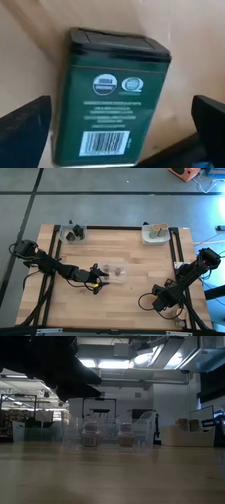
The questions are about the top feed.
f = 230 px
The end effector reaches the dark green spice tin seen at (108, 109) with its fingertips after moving 8 mm to the left, 12 mm down and 16 mm forward.
